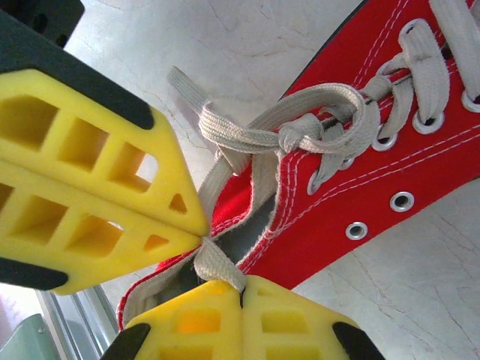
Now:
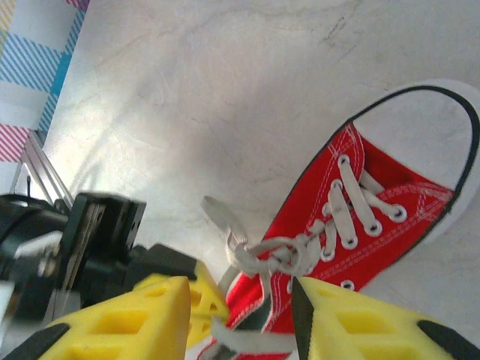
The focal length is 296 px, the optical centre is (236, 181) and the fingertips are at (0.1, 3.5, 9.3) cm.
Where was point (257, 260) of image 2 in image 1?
[259, 130]
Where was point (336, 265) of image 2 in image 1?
[392, 162]
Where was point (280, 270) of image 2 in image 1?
[304, 145]
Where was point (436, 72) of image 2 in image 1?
out of view
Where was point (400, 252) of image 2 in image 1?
out of view
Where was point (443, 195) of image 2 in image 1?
out of view
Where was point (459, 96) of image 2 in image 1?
out of view
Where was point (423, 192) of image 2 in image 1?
out of view
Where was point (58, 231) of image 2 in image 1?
out of view
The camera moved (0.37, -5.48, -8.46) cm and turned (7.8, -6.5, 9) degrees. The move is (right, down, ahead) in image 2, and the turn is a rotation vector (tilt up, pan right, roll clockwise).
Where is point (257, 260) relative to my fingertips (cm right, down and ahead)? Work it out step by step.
Same point in image 1: (259, 130)
Lens distortion: small
With the camera's turn undone = (259, 130) rotated by (-7.8, 6.5, -9) degrees = (287, 165)
Shift in y = 165 − 260 = -95 px
Pixels from centre = 165 − 181 = -16 px
Depth = (focal length × move down − pixels from centre × move ahead) ÷ shift = (296 × (-5.48) − (-16) × (-8.46)) ÷ (-95) = (-1622.08 − 135.36) ÷ (-95) = -1757.44 ÷ (-95) = 18.5 cm
Right of the camera = (x − centre x) × depth ÷ focal length = (257 − 236) × 18.5 ÷ 296 = 1.3 cm
Down from the camera = (y − centre y) × depth ÷ focal length = (260 − 181) × 18.5 ÷ 296 = 4.9 cm
Offset = (right, down, depth) − fingertips = (1.3, 4.9, 18.5) − (0.1, 3.5, 9.3) = (1.2, 1.4, 9.2) cm
Between the fingers? no
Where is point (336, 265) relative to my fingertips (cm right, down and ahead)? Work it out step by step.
Same point in image 1: (392, 162)
Lens distortion: small
With the camera's turn undone = (392, 162) rotated by (-7.8, 6.5, -9) degrees = (435, 174)
Shift in x = 435 − 336 = 99 px
Pixels from centre = 435 − 236 = 199 px
Depth = (focal length × move right − pixels from centre × move ahead) ÷ shift = (296 × 0.37 − 199 × (-8.46)) ÷ 99 = (109.52 − (-1683.54)) ÷ 99 = 1793.06 ÷ 99 = 18.1 cm
Right of the camera = (x − centre x) × depth ÷ focal length = (336 − 236) × 18.1 ÷ 296 = 6.1 cm
Down from the camera = (y − centre y) × depth ÷ focal length = (265 − 181) × 18.1 ÷ 296 = 5.1 cm
Offset = (right, down, depth) − fingertips = (6.1, 5.1, 18.1) − (0.1, 3.5, 9.3) = (6.0, 1.6, 8.8) cm
Between the fingers? no
